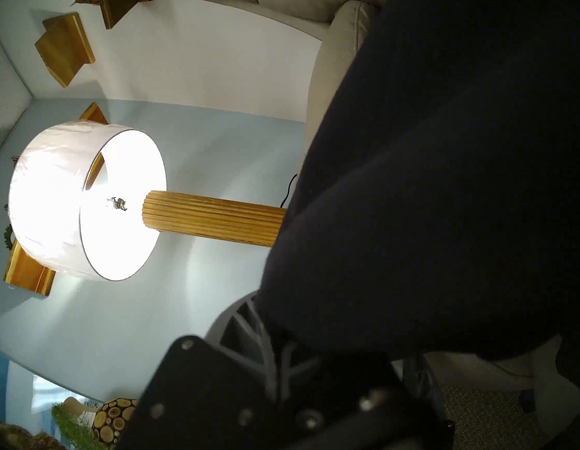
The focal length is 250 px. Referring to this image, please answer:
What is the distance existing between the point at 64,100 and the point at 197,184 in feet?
3.944

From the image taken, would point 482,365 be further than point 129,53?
No

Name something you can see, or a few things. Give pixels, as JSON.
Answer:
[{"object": "jacket", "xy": [448, 153]}]

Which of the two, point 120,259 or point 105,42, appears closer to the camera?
point 120,259

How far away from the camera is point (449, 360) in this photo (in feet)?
0.595

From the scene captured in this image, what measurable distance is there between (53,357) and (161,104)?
1394 mm

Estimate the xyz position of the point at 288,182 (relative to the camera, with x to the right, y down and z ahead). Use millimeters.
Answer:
(-2, -208, 1232)

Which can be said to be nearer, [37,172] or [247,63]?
[37,172]

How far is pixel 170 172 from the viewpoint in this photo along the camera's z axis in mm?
1190

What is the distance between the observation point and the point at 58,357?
31.40 inches

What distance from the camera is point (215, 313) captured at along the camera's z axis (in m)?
0.957

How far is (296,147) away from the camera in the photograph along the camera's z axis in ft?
4.364

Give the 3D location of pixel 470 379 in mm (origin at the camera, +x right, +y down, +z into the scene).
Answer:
(149, 126, 180)

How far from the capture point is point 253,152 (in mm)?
1282

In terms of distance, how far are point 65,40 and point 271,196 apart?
50.34 inches

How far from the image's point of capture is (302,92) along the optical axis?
1236 mm

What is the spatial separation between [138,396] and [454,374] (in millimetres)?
1068

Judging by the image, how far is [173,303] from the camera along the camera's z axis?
949 millimetres
